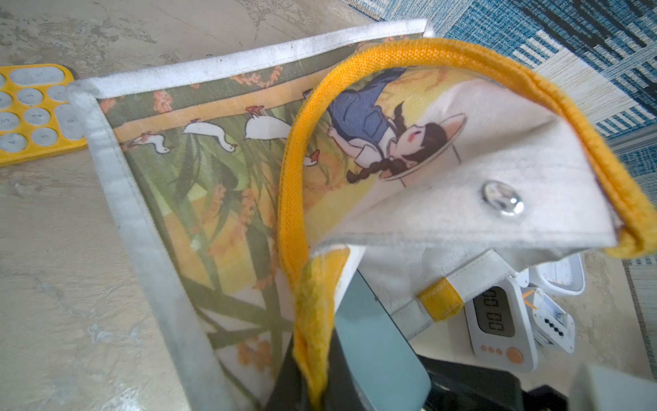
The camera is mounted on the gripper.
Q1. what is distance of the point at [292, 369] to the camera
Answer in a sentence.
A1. Looking through the camera, the point at [292, 369] is about 6.6cm away.

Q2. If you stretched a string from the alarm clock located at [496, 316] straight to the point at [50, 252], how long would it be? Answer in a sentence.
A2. A straight line from the alarm clock located at [496, 316] to the point at [50, 252] would be 47.2cm long.

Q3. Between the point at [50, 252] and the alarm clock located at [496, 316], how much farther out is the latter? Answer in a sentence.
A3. The extra depth of the alarm clock located at [496, 316] over the point at [50, 252] is 10.4cm.

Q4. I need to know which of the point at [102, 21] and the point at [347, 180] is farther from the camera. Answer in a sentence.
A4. Of the point at [102, 21] and the point at [347, 180], the more remote from the camera is the point at [102, 21].

